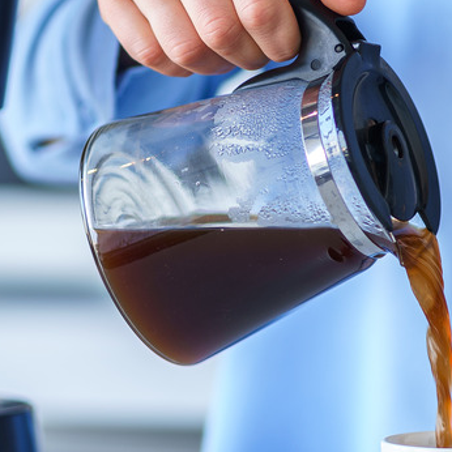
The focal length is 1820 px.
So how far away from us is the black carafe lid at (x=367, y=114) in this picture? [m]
0.642 m.
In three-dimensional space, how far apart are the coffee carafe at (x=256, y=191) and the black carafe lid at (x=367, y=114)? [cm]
4.8 cm.
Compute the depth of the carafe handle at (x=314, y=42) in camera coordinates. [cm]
66.7 cm.
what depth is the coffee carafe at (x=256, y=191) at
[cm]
65.0 cm.
